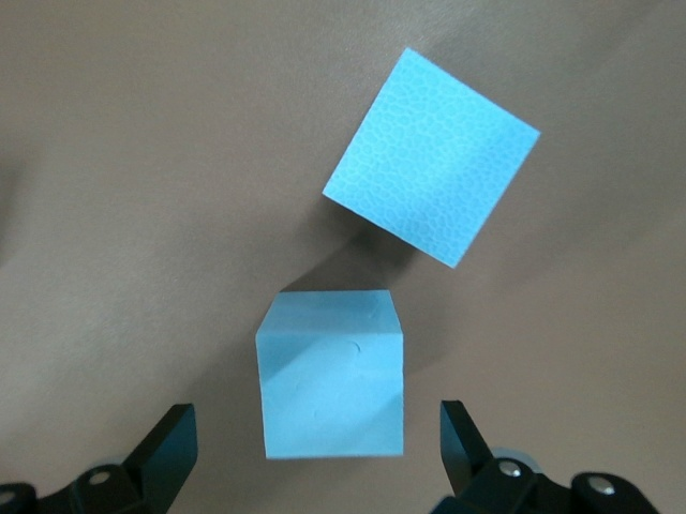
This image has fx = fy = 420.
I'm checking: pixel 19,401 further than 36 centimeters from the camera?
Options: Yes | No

No

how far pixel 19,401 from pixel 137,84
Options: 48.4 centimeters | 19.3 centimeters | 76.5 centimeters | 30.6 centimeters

19.3 centimeters

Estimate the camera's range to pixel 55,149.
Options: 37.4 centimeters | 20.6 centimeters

20.6 centimeters

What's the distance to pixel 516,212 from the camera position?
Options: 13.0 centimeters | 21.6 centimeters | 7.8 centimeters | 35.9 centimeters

21.6 centimeters

